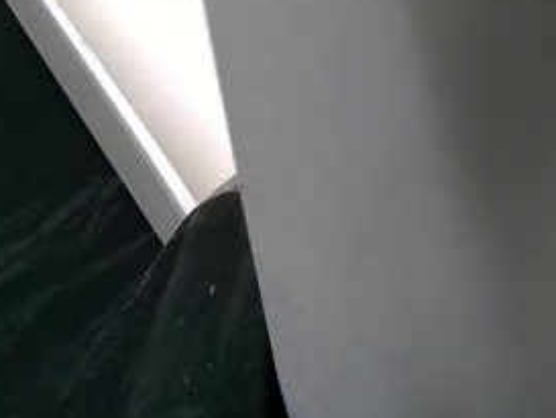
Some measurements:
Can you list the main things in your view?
a grey panel, dark shiny material, a pale strip, a bright area
Which one is farther, camera-wise: the point at column 80, row 294 or the point at column 273, row 306? Answer in a sentence.
The point at column 80, row 294 is more distant.
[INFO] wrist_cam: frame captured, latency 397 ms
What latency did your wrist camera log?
397 ms
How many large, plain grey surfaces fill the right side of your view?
one
Estimate how far from the lens the point at column 520, row 62 is. (in metres) Answer in a sentence.
Its depth is about 0.048 meters.
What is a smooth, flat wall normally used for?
dividing or enclosing a space
